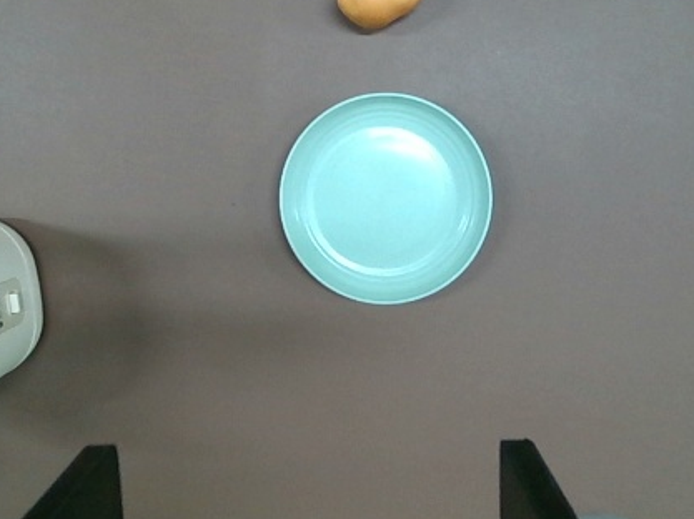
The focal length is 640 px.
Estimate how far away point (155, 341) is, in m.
0.648
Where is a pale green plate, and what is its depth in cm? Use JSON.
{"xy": [385, 185], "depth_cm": 61.5}
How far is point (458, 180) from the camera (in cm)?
60.7
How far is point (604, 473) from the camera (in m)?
0.649
